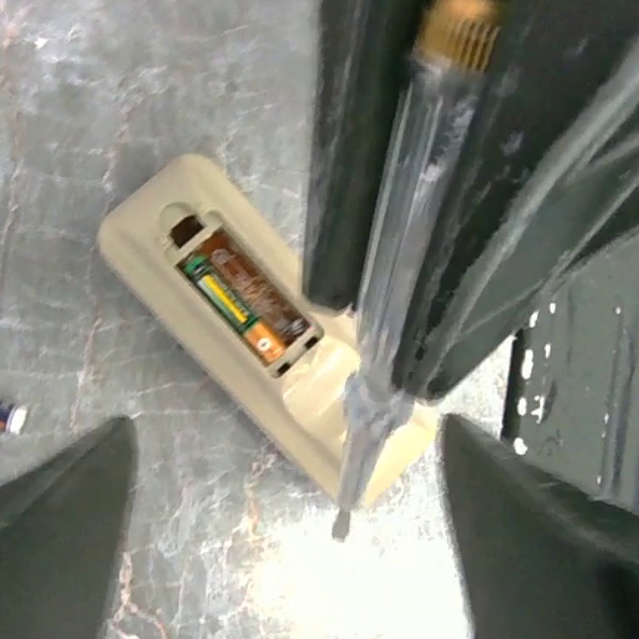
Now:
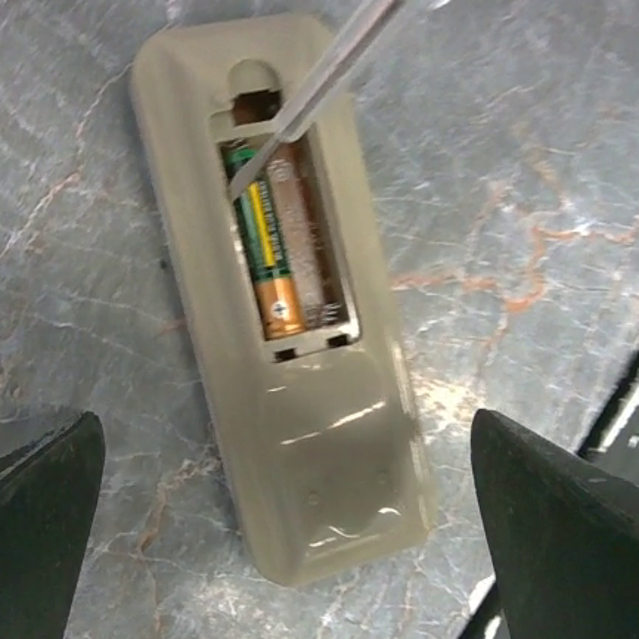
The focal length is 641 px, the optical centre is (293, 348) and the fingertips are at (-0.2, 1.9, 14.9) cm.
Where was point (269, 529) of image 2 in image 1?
[331, 476]
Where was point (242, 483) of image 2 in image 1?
[296, 458]
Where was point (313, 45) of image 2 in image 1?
[198, 170]
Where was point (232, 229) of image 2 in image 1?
[210, 310]
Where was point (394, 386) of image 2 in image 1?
[360, 348]
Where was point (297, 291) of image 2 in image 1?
[269, 326]
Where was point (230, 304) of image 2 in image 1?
[232, 354]
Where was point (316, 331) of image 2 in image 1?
[294, 343]
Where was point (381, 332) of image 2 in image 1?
[334, 320]
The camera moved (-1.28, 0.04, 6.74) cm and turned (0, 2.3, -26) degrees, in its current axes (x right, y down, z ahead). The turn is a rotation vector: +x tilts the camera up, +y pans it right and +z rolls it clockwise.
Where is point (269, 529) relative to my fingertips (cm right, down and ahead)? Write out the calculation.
In image 1: (331, 476)
Lens distortion: small
Corrected for the turn = (331, 476) rotated by (0, -2.3, 26) degrees = (246, 474)
Disparity in y = 474 - 529 = -55 px
Pixels from centre = 474 - 348 = 126 px
Depth = (focal length × move down - pixels from centre × move ahead) / disparity = (641 × 0.04 - 126 × 6.74) / (-55) = (25.64 - 849.24) / (-55) = -823.6 / (-55) = 15.0 cm
Right of the camera = (x - centre x) × depth / focal length = (269 - 293) × 15.0 / 641 = -0.6 cm
Down from the camera = (y - centre y) × depth / focal length = (529 - 348) × 15.0 / 641 = 4.2 cm
From the fingertips = (right, down, depth) - fingertips = (-0.6, 4.2, 15.0) - (-0.2, 1.9, 14.9) = (-0.4, 2.3, 0.1) cm
Between the fingers? maybe
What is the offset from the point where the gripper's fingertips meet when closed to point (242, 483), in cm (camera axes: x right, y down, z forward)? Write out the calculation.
In image 1: (296, 458)
Lens distortion: small
Corrected for the turn = (296, 458) rotated by (0, -2.3, 26) degrees = (222, 443)
Disparity in y = 443 - 483 = -40 px
Pixels from centre = 443 - 348 = 95 px
Depth = (focal length × move down - pixels from centre × move ahead) / disparity = (641 × 0.04 - 95 × 6.74) / (-40) = (25.64 - 640.3) / (-40) = -614.66 / (-40) = 15.4 cm
Right of the camera = (x - centre x) × depth / focal length = (242 - 293) × 15.4 / 641 = -1.2 cm
Down from the camera = (y - centre y) × depth / focal length = (483 - 348) × 15.4 / 641 = 3.2 cm
From the fingertips = (right, down, depth) - fingertips = (-1.2, 3.2, 15.4) - (-0.2, 1.9, 14.9) = (-1.0, 1.3, 0.5) cm
Between the fingers? maybe
